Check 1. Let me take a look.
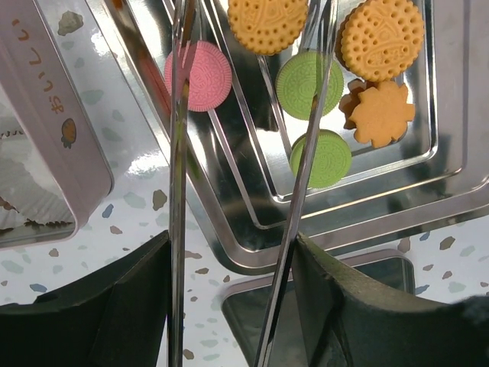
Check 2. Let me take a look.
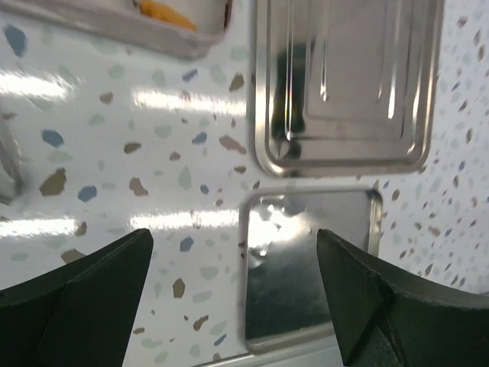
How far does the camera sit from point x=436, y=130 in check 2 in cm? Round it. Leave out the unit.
42
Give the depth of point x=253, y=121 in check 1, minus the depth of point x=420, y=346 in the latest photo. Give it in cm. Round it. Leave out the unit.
15
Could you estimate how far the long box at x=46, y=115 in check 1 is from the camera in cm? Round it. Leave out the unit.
17
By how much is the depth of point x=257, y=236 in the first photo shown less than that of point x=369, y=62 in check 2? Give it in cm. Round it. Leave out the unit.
9
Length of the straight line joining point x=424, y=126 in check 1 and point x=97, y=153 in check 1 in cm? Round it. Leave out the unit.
24
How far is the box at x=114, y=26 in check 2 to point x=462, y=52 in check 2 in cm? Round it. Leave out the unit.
45
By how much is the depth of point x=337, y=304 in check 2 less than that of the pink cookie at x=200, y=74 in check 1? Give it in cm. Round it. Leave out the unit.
8
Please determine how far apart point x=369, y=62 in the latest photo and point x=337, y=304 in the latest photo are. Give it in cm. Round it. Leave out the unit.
32
